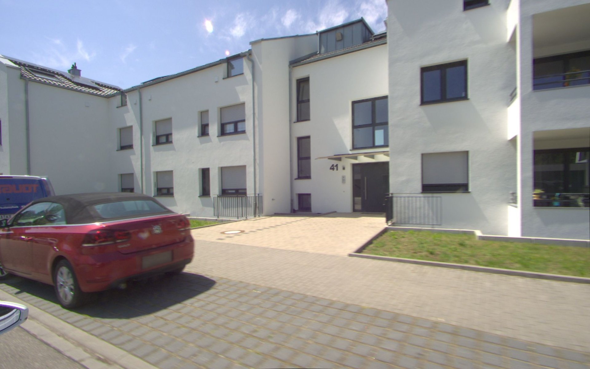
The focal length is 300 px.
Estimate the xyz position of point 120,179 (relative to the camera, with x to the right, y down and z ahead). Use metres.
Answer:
(-11.45, -0.70, 19.75)

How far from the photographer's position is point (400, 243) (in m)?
7.29

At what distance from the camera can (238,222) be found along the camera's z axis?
11843 mm

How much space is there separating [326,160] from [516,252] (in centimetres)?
947

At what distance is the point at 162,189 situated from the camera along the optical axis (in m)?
18.3

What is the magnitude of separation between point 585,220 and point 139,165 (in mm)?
20085

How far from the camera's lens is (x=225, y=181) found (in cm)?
1511

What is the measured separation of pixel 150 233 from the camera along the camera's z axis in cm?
415

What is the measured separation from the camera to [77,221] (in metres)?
4.02

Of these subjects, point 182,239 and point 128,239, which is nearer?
point 128,239

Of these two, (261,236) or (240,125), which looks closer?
(261,236)

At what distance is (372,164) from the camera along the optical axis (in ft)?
45.0

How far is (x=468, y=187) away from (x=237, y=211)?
31.6ft

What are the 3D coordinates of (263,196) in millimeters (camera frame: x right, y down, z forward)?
(-1447, 281, 13664)

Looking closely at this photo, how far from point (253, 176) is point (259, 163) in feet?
2.04

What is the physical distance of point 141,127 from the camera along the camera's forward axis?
18.2m

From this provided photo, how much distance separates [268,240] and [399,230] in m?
4.11

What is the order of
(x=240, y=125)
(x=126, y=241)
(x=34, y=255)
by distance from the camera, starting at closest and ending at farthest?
(x=126, y=241), (x=34, y=255), (x=240, y=125)

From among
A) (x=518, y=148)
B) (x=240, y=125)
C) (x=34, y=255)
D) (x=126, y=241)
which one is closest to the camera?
(x=126, y=241)

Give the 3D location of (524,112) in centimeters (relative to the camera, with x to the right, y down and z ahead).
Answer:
(593, -194, 782)

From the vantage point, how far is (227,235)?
349 inches

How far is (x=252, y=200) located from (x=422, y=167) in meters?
7.35

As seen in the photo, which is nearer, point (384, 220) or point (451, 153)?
point (451, 153)
